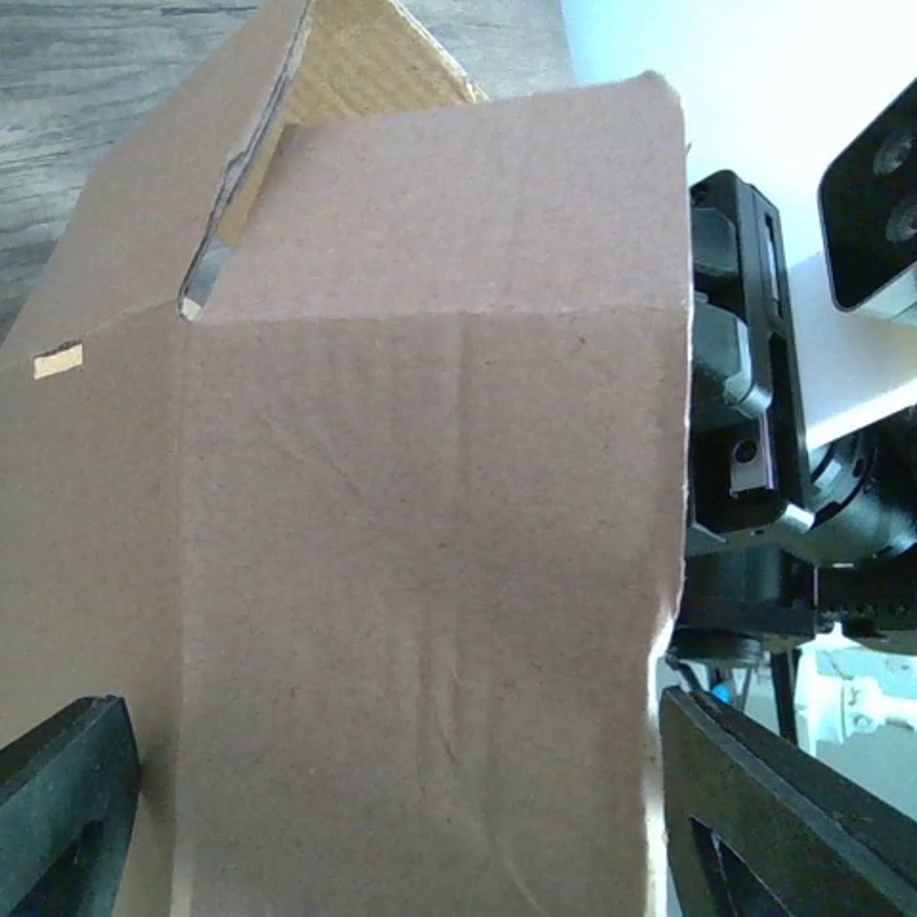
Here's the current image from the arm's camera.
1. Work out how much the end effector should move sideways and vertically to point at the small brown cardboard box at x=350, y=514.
5 mm to the left, 32 mm up
